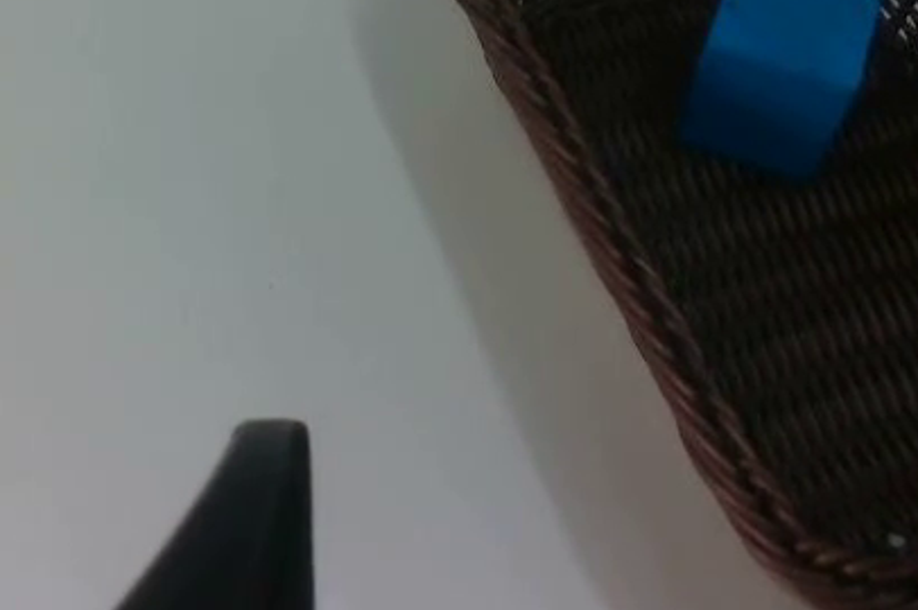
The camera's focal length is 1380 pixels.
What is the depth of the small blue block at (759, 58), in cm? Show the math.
Physical size: about 5.0 cm
Edge pixels: (706, 41), (858, 91)
Size in pixels = sqrt((858 - 706)^2 + (91 - 41)^2) = 160 px
Depth = focal length * physical size / size in pixels = 1380 * 5.0 / 160 = 43.1 cm
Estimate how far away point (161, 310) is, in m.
0.464
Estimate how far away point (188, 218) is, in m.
0.489
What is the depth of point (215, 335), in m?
0.457
